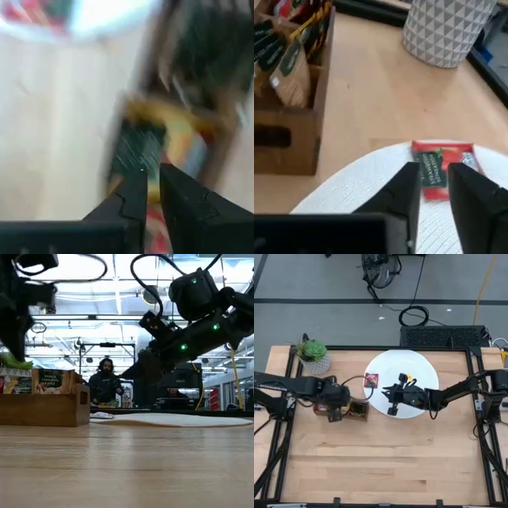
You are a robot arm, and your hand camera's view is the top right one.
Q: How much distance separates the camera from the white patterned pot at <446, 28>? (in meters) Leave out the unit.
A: 0.343
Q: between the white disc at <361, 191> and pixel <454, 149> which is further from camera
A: pixel <454, 149>
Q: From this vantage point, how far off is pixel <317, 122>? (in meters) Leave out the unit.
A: 0.163
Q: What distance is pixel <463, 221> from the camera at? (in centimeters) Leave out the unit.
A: 7.8
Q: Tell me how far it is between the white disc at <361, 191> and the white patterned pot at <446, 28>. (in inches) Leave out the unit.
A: 11.1
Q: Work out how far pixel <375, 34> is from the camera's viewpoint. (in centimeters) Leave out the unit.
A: 41.4
